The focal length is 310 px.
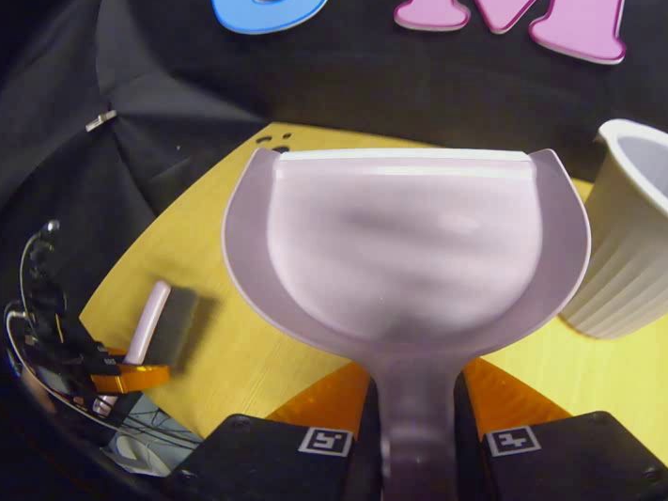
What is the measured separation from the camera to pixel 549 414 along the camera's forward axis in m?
0.07

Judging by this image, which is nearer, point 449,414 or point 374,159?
point 449,414

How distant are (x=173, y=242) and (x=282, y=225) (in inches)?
16.45

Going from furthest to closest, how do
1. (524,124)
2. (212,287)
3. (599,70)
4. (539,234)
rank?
1. (212,287)
2. (524,124)
3. (599,70)
4. (539,234)

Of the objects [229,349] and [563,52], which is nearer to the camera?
[563,52]

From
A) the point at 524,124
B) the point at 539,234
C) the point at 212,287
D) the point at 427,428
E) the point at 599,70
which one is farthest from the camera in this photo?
the point at 212,287

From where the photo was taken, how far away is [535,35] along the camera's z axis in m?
0.18

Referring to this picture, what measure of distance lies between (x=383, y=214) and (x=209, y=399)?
33.8 cm

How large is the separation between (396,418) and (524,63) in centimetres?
38.4

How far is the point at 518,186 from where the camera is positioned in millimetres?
148

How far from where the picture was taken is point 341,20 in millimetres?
278

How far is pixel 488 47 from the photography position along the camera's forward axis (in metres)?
0.23

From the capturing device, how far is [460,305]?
0.14 meters

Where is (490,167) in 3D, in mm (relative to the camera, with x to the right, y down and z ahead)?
(92, -56, 154)

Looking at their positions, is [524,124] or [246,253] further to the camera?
[524,124]

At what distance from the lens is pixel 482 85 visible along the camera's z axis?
0.28m

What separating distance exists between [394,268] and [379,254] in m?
0.01

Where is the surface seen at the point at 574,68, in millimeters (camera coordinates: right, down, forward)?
(250, -231, 190)

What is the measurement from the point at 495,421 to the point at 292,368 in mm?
283

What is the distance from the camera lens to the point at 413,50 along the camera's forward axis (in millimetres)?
282

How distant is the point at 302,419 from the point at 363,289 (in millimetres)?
88

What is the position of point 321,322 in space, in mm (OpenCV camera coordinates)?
(-8, 43, 157)

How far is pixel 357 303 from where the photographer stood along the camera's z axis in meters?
0.16
